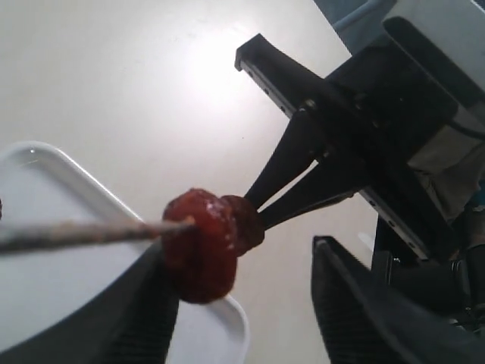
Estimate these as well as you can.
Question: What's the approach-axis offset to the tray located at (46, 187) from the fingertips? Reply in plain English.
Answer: 15.2 centimetres along the approach axis.

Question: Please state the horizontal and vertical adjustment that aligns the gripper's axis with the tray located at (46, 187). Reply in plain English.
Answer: Shift 14.5 centimetres to the left and 4.1 centimetres down.

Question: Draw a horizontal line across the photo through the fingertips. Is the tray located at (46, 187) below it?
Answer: No.

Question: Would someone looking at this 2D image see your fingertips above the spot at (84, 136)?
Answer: No.

